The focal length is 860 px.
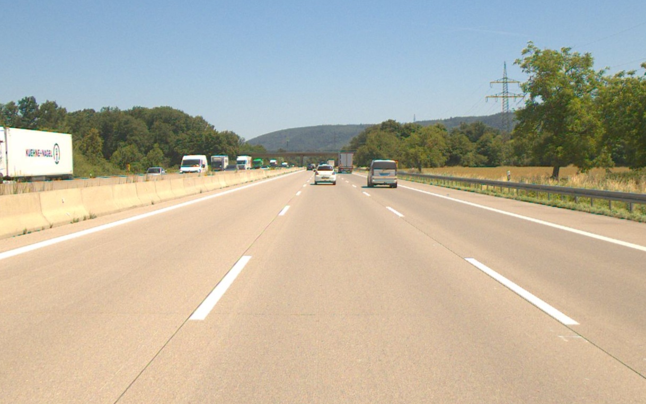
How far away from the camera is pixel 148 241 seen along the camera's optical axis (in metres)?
17.1

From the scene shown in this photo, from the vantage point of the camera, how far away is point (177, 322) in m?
8.52

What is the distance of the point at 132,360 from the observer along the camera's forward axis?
22.3 ft

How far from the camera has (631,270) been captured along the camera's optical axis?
12.7m

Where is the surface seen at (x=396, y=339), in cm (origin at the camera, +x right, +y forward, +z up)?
(65, 765, -116)

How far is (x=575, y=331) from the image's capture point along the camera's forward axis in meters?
8.07

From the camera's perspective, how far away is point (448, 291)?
10451mm

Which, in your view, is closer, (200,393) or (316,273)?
(200,393)

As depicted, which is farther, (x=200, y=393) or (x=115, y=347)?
(x=115, y=347)

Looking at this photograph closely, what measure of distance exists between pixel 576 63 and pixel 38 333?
7111cm

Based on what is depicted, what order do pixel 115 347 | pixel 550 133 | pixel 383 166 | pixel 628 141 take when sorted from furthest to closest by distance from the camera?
pixel 550 133, pixel 383 166, pixel 628 141, pixel 115 347

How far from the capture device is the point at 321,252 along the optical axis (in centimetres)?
1509

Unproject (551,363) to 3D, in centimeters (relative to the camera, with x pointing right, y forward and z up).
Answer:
(178, 669, -119)

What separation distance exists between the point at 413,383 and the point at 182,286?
546cm

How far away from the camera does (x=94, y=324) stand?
825 cm

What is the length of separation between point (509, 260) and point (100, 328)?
7841 millimetres

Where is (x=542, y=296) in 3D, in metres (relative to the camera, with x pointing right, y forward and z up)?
(2.63, 10.23, -1.07)

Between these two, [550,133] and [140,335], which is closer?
[140,335]

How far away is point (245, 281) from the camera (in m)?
11.3

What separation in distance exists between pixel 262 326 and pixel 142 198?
2387cm

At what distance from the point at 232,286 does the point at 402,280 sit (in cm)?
230

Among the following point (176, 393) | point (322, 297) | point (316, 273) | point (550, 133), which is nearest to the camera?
point (176, 393)

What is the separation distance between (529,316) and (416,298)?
1545 mm
